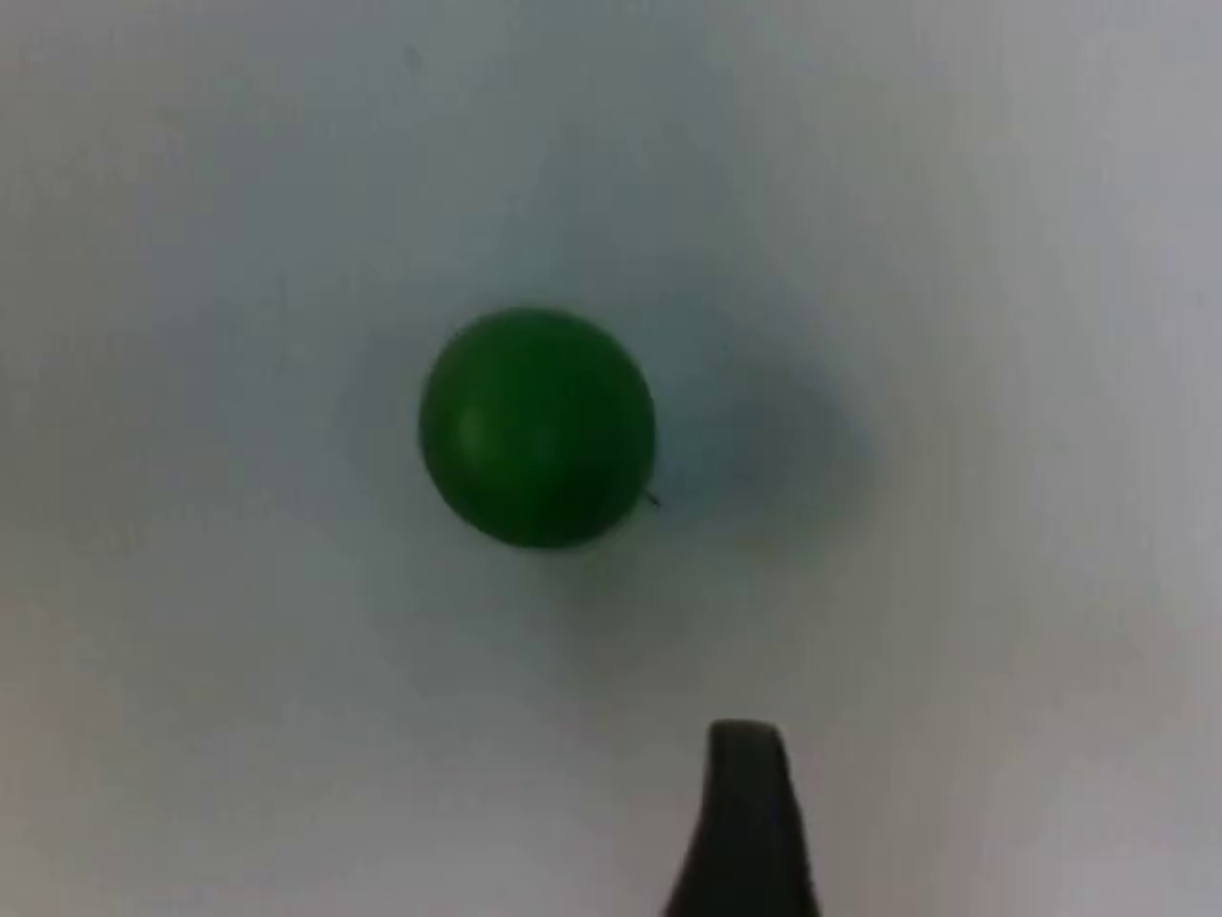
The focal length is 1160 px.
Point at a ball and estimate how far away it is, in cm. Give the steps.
Position in the image: (539, 426)
Edge pixels: (537, 308), (537, 547)
Span in pixels = 547 − 308 = 239 px
Physical span ≈ 4.4 cm
Distance from the camera = focal length × physical span / span in pixels = 1160 × 4.4 / 239 = 21.4 cm
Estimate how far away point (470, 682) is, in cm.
24.6
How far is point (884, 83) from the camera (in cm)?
22.7
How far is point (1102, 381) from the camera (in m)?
0.221
